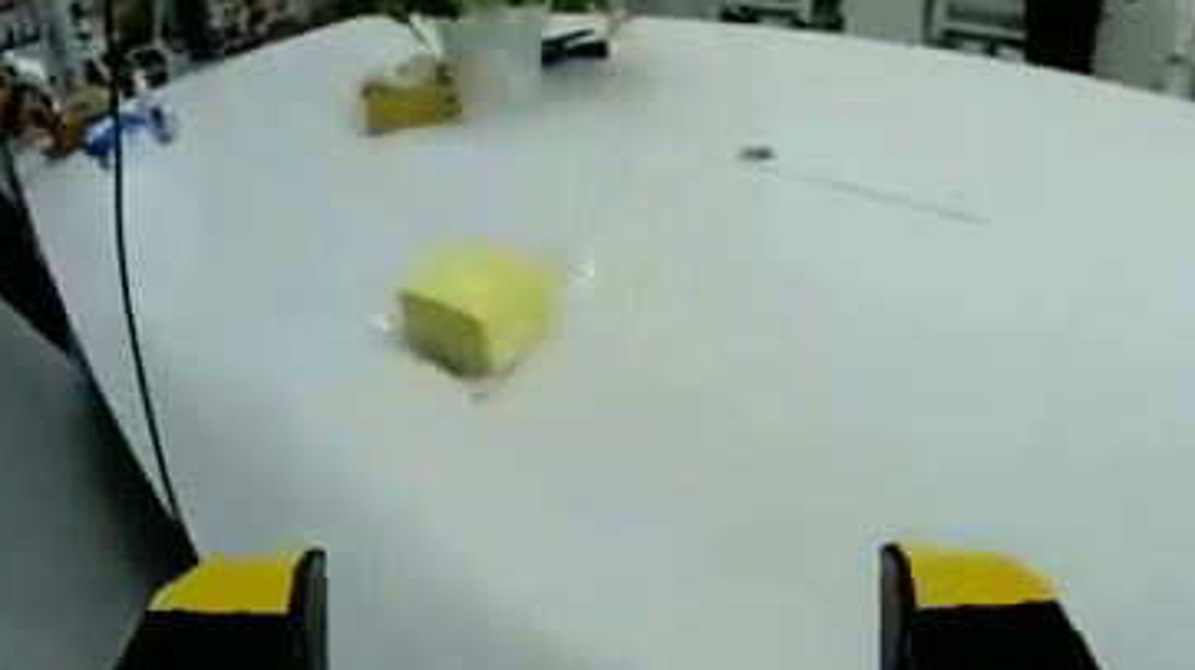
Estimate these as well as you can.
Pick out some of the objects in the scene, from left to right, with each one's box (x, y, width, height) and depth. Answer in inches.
1. yellow box: [360, 59, 99, 76], 34.3 in
2. yellow sponge block: [399, 244, 162, 132], 16.4 in
3. white plant pot: [439, 7, 109, 112], 35.7 in

